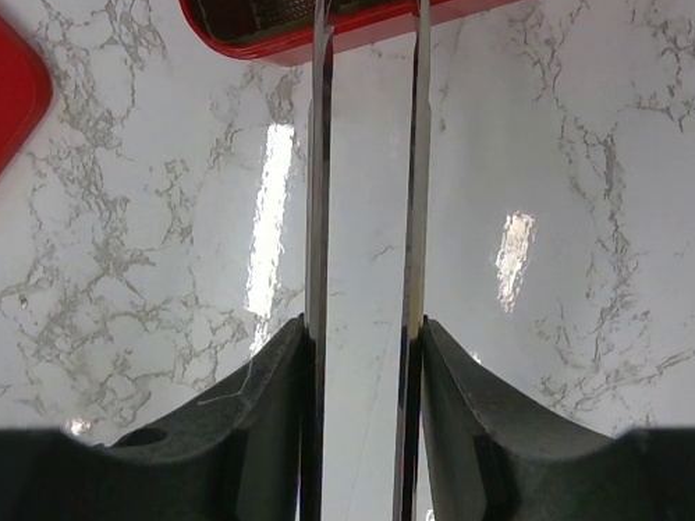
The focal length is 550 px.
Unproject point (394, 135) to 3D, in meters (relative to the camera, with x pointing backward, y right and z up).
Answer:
(-0.247, 0.022, 0.057)

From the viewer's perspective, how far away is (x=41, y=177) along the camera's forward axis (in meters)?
0.28

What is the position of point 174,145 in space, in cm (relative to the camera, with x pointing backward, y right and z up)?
(-26.6, -8.4, 5.6)

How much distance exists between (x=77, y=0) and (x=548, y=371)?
0.937 feet

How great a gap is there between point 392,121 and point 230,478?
20.3 cm

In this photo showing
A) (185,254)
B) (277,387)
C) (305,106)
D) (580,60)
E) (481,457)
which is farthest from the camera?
(185,254)

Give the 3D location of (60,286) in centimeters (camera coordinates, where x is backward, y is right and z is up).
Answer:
(-30.0, -15.5, -1.4)

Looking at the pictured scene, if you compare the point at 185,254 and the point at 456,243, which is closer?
the point at 456,243

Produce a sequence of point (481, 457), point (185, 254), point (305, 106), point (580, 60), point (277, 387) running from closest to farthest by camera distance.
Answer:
point (481, 457)
point (277, 387)
point (580, 60)
point (305, 106)
point (185, 254)

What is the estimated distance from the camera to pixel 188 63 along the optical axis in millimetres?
254

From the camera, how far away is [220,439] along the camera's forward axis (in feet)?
0.23

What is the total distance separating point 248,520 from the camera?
7.5 centimetres

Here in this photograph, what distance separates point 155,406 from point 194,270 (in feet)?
0.29

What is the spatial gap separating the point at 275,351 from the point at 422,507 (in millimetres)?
224

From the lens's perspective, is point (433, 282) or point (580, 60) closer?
point (580, 60)

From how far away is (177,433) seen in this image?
0.07 metres

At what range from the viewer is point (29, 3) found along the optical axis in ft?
0.85

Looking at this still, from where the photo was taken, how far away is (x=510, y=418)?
0.266ft

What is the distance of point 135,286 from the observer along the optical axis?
29.2 cm

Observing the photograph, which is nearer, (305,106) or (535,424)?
(535,424)

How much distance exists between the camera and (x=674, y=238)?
0.24 metres

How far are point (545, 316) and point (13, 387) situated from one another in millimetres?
303

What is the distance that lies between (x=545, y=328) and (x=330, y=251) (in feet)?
0.36
